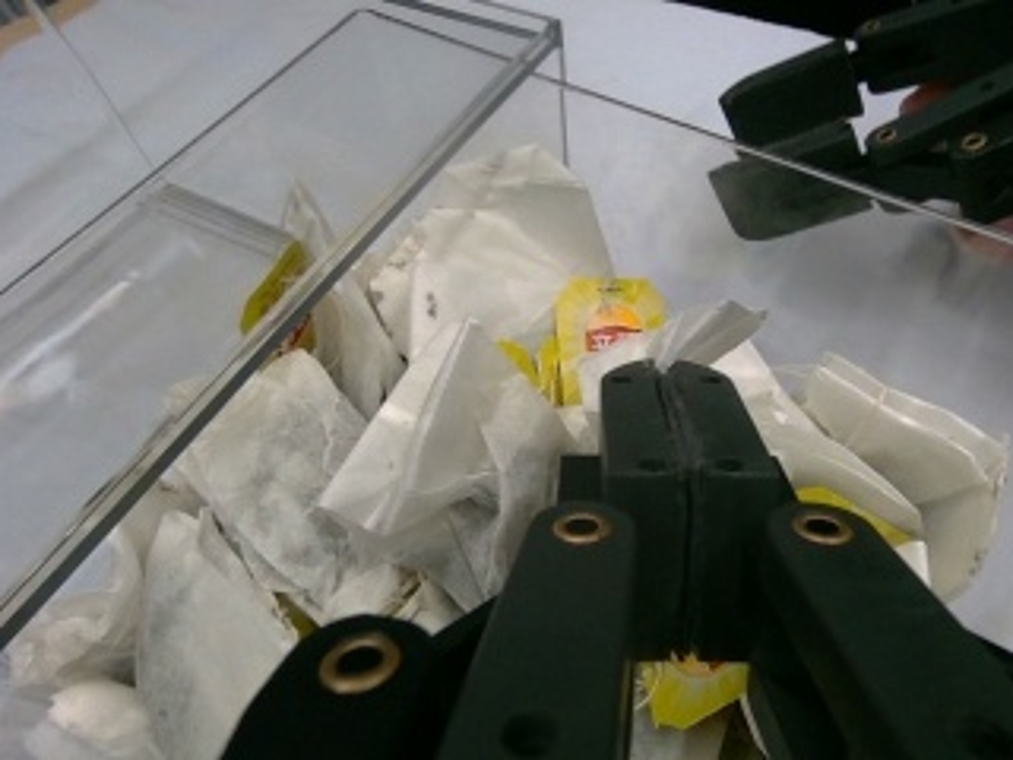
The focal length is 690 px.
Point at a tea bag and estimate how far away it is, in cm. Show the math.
Location: (935, 454)
Endpoints: (866, 371), (989, 544)
Span in the image = sqrt((989 - 866)^2 + (544 - 371)^2) = 212 px
Physical span ≈ 4.0 cm
Distance = focal length * physical span / span in the image = 690 * 4.0 / 212 = 13.0 cm
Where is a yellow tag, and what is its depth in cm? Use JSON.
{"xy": [691, 688], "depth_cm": 9.0}
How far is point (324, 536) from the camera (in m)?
0.124
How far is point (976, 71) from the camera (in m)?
0.195
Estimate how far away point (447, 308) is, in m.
0.138
